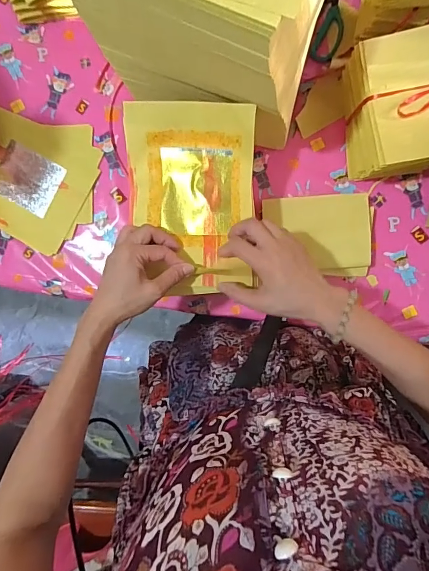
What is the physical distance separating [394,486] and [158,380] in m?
0.348

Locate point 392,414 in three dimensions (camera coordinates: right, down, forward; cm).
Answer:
(16.8, 12.2, 36.1)

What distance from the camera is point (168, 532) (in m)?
0.220

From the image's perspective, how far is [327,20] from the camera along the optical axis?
607 mm

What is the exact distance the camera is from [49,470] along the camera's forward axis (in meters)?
0.370

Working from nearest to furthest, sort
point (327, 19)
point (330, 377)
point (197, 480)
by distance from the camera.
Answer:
point (197, 480) → point (330, 377) → point (327, 19)

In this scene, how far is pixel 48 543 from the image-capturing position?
1.142ft

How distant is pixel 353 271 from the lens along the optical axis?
0.617 m

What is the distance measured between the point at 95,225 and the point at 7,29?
0.344 meters

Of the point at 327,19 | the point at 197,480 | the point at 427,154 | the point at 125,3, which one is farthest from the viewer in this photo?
the point at 327,19

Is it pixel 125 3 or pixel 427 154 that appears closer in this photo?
pixel 125 3

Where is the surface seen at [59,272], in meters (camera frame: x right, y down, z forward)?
(-0.260, -0.021, 0.642)

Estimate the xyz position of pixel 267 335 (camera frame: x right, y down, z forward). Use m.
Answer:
(0.068, 0.065, 0.496)

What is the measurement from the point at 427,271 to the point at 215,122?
1.356 feet

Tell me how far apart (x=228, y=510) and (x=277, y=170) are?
1.722 feet

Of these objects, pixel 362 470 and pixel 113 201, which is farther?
pixel 113 201

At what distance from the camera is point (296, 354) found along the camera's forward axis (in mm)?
470

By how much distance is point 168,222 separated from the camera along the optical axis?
49.1cm

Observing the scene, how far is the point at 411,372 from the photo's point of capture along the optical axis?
38.5cm

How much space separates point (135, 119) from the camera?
0.467 m

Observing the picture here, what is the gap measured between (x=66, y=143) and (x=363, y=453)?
613mm

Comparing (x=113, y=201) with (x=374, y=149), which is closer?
(x=374, y=149)

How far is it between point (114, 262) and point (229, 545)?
29.4cm
